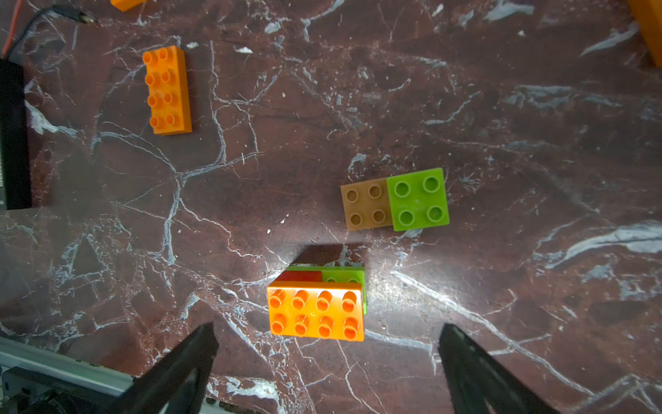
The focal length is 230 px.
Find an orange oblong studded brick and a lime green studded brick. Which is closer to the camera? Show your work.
Orange oblong studded brick: pixel (166, 82), depth ~ 19.0 cm
Lime green studded brick: pixel (417, 190), depth ~ 13.9 cm
Comparison: 13.9 < 19.0
Closer: lime green studded brick
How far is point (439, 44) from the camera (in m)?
0.155
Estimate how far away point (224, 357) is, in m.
0.219
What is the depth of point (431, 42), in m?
0.156
